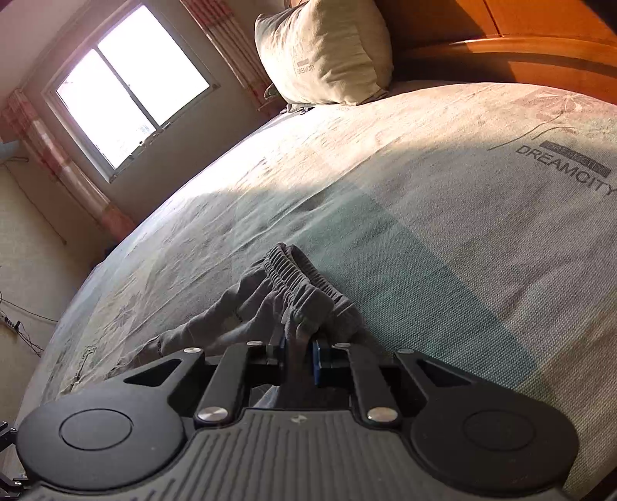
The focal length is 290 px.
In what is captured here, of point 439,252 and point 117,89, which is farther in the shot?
point 117,89

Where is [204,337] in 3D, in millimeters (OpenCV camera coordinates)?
(-79, 60, 227)

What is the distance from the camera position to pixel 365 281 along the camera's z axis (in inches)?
7.77

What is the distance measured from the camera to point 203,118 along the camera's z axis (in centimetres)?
218.5

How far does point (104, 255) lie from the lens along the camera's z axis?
2463 mm

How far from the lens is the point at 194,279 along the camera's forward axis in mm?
381

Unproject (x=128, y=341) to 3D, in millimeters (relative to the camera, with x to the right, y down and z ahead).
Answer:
(-269, 121, 384)

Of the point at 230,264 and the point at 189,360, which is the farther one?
the point at 230,264

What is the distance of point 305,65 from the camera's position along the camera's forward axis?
0.608m

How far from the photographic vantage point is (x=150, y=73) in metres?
1.937

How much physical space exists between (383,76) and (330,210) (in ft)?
1.469

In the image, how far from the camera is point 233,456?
4.3 cm

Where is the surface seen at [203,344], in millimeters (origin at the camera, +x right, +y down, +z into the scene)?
(-80, 67, 225)

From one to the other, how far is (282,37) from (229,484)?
3.049ft

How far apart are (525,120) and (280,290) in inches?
11.71

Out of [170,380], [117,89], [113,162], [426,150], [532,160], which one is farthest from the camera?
[113,162]

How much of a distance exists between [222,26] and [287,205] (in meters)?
2.318

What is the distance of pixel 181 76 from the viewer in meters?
2.015

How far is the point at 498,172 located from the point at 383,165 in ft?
0.468

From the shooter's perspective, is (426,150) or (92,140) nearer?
(426,150)

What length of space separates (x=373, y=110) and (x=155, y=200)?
248.7 centimetres

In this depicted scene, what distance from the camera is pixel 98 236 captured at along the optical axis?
2.435m

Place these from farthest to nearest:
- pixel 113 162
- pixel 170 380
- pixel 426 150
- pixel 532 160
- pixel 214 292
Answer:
pixel 113 162 > pixel 214 292 > pixel 426 150 > pixel 532 160 > pixel 170 380
